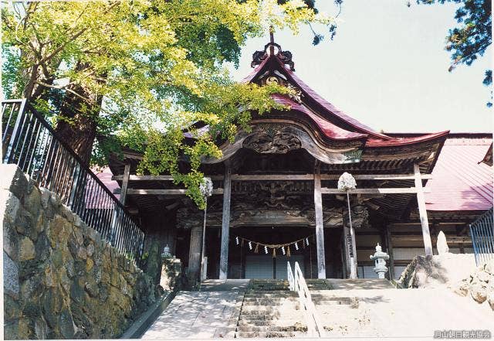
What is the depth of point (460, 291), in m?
7.457
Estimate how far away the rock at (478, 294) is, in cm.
686.7
